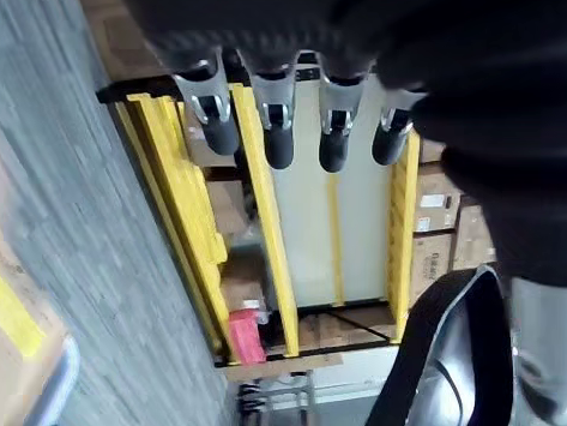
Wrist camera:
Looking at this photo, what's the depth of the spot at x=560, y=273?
11cm.
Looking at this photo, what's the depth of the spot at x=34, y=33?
117cm.
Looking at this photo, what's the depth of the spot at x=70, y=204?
121cm.
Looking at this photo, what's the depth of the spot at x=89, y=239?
127cm.
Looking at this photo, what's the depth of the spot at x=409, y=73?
9cm.
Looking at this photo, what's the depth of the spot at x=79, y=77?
136cm.
